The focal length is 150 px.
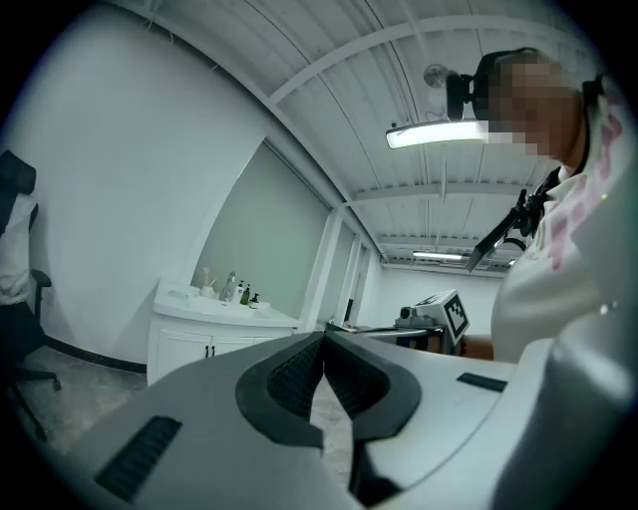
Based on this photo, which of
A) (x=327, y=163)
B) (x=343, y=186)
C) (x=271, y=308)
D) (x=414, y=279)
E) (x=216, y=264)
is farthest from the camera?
(x=414, y=279)

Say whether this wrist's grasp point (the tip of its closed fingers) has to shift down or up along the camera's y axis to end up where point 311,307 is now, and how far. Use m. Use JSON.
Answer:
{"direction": "down", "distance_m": 0.693}

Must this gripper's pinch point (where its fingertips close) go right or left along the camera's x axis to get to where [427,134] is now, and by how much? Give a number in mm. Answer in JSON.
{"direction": "right", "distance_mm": 884}

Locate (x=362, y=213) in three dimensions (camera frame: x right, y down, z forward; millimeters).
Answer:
(808, -797, 2764)

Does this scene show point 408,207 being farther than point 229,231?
Yes

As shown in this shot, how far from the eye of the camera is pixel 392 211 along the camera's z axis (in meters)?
2.556

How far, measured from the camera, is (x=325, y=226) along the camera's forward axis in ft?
8.157

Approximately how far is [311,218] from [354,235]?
52.79 inches

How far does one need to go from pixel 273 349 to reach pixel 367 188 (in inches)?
102.31

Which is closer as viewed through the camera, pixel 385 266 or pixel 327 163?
pixel 327 163

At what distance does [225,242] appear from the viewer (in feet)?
4.180

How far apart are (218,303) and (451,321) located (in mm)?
1293

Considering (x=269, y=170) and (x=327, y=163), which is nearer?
(x=269, y=170)

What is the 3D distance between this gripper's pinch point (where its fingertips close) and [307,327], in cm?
214.6

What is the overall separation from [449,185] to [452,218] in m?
0.890

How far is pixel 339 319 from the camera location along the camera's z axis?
2.723m

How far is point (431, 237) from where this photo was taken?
285.0 centimetres

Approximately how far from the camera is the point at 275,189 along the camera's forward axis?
5.513ft

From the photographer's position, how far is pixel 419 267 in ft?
11.722

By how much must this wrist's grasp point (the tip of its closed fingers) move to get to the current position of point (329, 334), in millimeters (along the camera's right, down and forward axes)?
(-1, 2, -12)

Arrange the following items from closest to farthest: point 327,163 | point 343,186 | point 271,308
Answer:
point 271,308, point 327,163, point 343,186

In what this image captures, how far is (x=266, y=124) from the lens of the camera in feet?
4.275

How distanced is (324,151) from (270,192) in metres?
0.952

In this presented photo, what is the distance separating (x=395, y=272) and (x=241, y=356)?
14.558 feet

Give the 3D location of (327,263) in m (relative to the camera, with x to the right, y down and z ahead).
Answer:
(0.114, 0.128, 2.306)

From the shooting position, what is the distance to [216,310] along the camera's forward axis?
2.841 ft

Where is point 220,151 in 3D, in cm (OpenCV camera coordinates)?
(-86.0, -89.8, 101.2)
